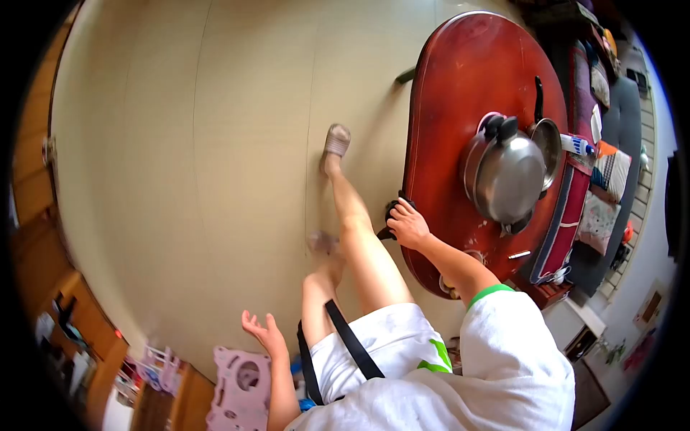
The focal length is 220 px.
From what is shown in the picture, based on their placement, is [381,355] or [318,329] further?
[318,329]

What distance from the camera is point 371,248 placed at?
0.54 metres

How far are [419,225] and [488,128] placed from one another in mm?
310

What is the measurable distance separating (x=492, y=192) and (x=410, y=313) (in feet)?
1.11

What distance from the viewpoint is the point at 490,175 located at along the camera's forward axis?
435mm

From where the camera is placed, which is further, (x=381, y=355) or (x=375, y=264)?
(x=375, y=264)

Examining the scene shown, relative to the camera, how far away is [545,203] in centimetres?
62.9

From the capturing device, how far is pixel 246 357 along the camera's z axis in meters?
1.39

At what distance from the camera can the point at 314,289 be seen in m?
0.65

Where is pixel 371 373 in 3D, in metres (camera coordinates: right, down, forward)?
(0.049, 0.305, 0.319)

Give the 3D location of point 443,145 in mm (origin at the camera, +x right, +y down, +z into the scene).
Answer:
(264, -166, 536)

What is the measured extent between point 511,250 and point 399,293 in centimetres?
62.9

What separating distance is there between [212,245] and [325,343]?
1.07 meters

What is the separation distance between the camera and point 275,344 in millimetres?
407

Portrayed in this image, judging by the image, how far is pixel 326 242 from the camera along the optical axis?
1.10 metres

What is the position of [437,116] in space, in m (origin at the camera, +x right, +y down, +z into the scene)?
(0.240, -0.237, 0.505)

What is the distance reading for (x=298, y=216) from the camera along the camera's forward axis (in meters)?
1.10

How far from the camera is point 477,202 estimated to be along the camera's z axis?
503 millimetres

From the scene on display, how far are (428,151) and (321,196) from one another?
64.3 centimetres

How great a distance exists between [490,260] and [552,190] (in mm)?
423
